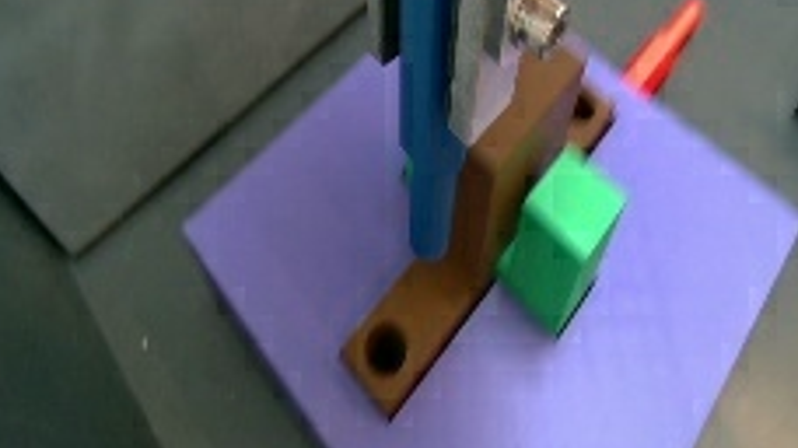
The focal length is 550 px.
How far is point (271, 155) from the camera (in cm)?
30.5
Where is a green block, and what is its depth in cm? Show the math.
Position in the image: (558, 246)
Endpoints: (520, 221), (600, 255)
Size in the image = √((600 − 520)² + (255 − 221)²) = 87 px
Physical size ≈ 3.3 cm
Depth = focal length × physical size / size in the image = 550 × 3.3 / 87 = 20.9 cm
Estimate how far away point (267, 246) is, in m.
0.280
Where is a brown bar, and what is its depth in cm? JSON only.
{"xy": [495, 201], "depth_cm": 21.6}
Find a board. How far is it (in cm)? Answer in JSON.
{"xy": [281, 253], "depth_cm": 27.7}
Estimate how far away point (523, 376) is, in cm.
24.7
